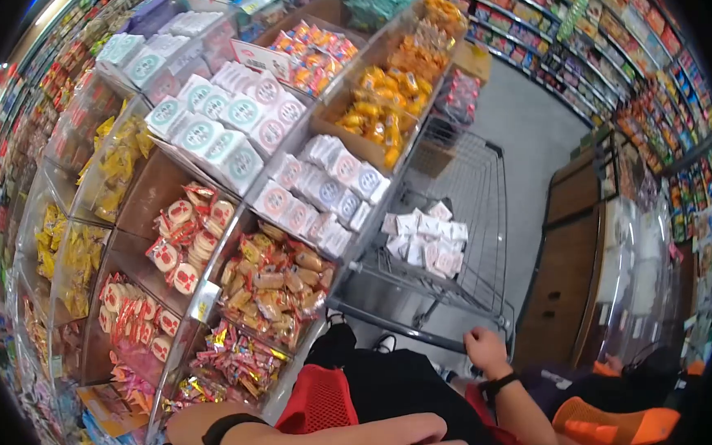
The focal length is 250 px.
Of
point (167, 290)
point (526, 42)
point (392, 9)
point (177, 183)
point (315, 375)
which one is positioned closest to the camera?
point (315, 375)

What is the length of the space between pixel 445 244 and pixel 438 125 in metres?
0.592

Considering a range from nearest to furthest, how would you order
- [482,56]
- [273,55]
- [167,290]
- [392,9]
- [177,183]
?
1. [273,55]
2. [167,290]
3. [177,183]
4. [392,9]
5. [482,56]

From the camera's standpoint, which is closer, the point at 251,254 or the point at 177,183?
the point at 251,254

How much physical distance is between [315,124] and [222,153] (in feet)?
1.164

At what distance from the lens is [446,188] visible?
1.368 meters

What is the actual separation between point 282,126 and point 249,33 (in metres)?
0.351

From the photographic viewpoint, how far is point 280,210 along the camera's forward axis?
65.6 cm

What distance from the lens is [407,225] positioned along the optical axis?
3.412 ft

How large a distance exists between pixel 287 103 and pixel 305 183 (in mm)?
235

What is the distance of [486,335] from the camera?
1.630ft

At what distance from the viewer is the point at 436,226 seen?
1061mm

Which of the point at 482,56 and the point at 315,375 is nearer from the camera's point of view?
the point at 315,375

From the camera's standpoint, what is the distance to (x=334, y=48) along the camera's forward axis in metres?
0.633

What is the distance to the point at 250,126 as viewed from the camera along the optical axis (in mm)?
498

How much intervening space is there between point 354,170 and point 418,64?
2.501ft

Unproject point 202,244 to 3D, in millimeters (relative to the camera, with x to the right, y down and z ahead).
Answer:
(-400, 59, 565)

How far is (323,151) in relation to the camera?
2.170 ft

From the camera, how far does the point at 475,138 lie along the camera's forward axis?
97.3cm

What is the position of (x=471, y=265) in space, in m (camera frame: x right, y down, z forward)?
(0.482, 0.178, 0.961)

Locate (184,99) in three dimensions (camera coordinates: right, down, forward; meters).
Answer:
(-0.384, -0.277, 0.415)

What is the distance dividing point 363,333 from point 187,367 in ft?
3.080

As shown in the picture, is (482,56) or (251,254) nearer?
(251,254)
